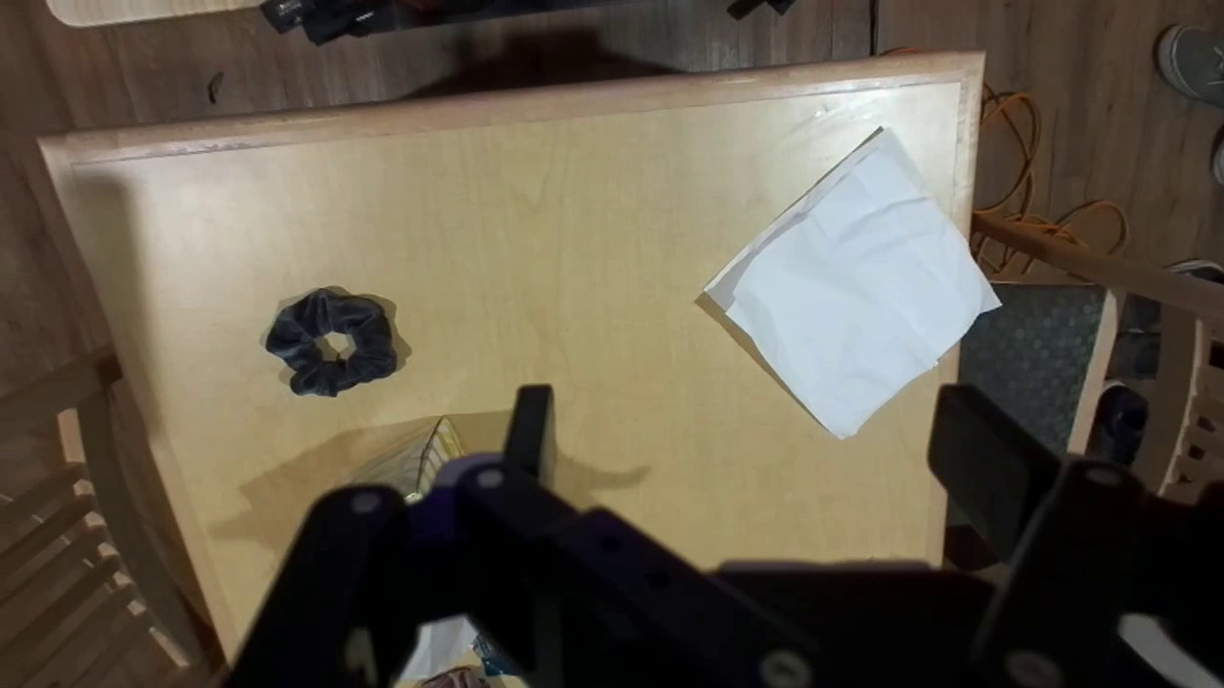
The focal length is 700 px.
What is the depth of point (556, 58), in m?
1.256
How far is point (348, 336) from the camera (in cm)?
60.3
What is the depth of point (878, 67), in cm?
56.6
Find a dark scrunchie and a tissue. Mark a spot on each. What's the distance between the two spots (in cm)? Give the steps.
Dark scrunchie: pixel (298, 341), depth ≈ 58.8 cm
Tissue: pixel (861, 296), depth ≈ 62.2 cm
Offset in the image plane ≈ 48.5 cm
Depth offset = 62.2 − 58.8 = 3.4 cm
Total distance = √(offset in the image plane² + depth offset²) = √(48.5² + 3.4²) = 48.6 cm
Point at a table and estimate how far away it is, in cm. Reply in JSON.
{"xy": [575, 240], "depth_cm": 59.3}
